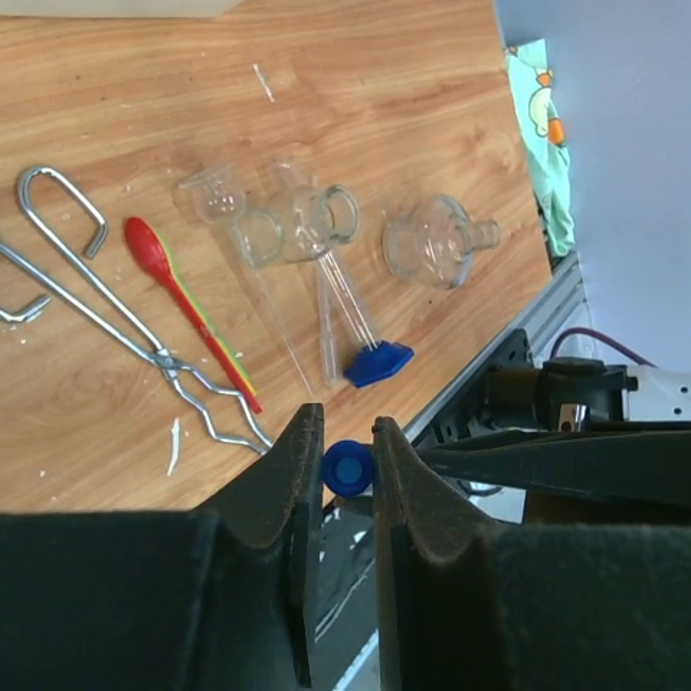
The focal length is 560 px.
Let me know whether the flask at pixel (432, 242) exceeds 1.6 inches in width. yes
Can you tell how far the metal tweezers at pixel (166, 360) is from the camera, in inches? 12.8
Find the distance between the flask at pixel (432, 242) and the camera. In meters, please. 0.445
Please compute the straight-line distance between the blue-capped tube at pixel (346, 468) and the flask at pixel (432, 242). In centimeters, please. 34.0
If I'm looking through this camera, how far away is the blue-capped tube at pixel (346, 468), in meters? 0.130
